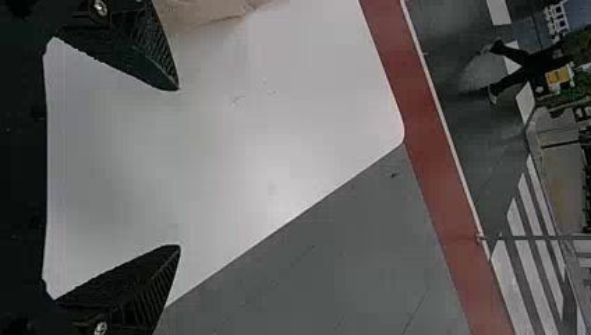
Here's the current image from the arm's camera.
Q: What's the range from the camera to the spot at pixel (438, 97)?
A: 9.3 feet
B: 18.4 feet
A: A
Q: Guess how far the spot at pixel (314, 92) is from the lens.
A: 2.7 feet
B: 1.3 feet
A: B
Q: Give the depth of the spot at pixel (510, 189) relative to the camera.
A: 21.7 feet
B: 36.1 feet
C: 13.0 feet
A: C
